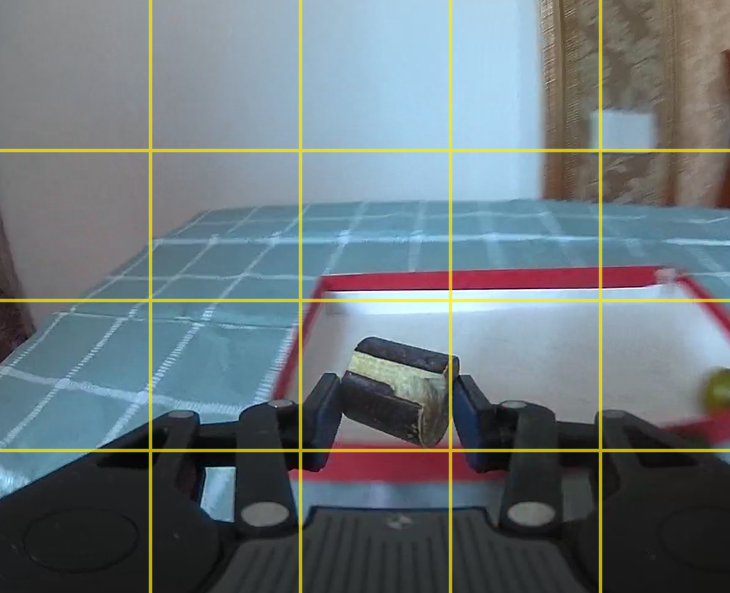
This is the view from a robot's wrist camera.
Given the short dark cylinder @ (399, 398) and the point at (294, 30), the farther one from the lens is the point at (294, 30).
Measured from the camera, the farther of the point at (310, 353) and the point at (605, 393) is the point at (310, 353).
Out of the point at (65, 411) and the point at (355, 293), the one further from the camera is the point at (355, 293).
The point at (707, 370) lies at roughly 260 mm from the camera.
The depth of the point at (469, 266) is 460 mm.
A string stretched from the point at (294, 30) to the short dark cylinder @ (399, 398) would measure 832 mm.
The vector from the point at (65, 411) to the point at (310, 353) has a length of 194 mm.
